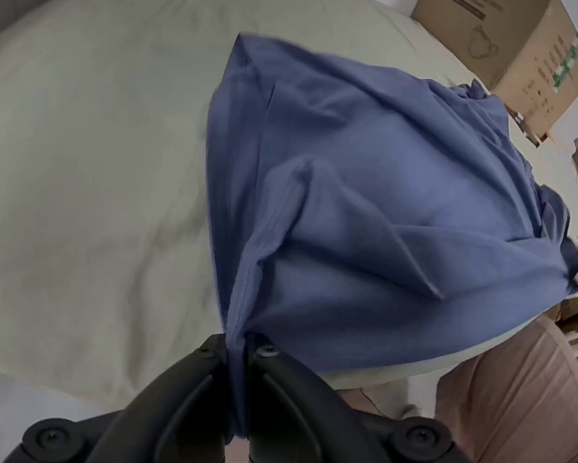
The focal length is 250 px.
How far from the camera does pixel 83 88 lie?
0.166 metres

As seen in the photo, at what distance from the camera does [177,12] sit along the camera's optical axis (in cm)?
27.7

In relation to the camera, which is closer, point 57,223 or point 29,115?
point 57,223

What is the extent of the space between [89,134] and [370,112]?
271 mm

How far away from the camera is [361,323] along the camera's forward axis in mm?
159

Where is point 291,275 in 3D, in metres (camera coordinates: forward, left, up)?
(0.158, -0.002, -0.027)

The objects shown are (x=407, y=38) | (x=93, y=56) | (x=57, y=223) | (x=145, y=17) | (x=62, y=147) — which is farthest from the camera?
(x=407, y=38)

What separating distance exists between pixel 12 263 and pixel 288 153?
0.230 meters

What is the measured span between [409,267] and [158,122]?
217 mm

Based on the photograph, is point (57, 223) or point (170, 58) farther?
point (170, 58)

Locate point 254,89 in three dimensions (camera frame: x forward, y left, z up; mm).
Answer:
(229, 29, 142)

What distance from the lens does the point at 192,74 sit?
0.668ft

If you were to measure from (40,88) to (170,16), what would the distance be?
22.6cm

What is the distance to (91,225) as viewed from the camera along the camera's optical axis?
0.120 meters

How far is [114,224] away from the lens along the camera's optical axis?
0.413 feet

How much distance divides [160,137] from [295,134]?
121 mm

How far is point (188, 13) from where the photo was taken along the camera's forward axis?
27.9 cm

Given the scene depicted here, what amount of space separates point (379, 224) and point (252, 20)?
0.353 m

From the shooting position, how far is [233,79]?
224 mm

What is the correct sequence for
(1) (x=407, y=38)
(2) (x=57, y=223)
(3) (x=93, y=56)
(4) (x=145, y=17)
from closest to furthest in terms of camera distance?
(2) (x=57, y=223)
(3) (x=93, y=56)
(4) (x=145, y=17)
(1) (x=407, y=38)

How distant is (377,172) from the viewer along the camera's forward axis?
0.224 meters

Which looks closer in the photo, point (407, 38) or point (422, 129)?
point (422, 129)

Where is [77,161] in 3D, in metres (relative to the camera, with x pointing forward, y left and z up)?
(0.134, 0.149, 0.052)
